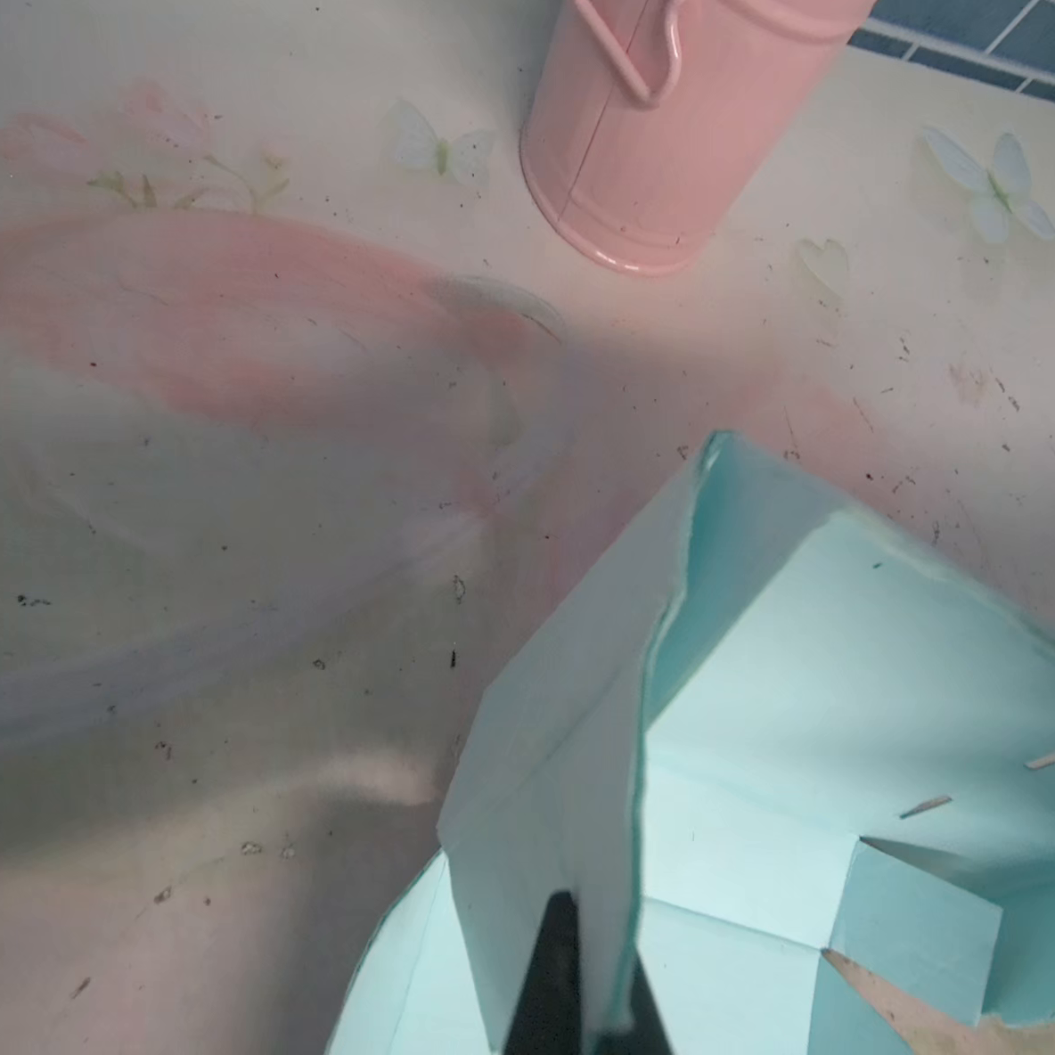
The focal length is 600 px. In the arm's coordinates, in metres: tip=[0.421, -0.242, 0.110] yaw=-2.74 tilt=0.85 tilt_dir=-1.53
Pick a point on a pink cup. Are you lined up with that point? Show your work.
Pink cup: pixel (682, 72)
Spot straight below the gripper: (451, 851)
Gap right in the picture ≈ 0.043 m
Gap up in the picture ≈ 0.216 m
Picture right, in the arm's axes = (cos(yaw), sin(yaw)) = (cos(-2.74), sin(-2.74)) = (-0.920, -0.391)
Picture up, in the arm's axes = (-sin(yaw), cos(yaw)) = (0.391, -0.920)
Move = gap right * picture right + gap up * picture up = 0.043 * (-0.920, -0.391) + 0.216 * (0.391, -0.920) = (0.045, -0.216) m
Target = tip + move = (0.421, -0.242) + (0.045, -0.216) = (0.466, -0.458) m
Distance to move = sqrt(0.045^2 + (-0.216)^2) = 0.221 m
Lined up (within 0.02 m)? 0.221 >= 0.02, so no
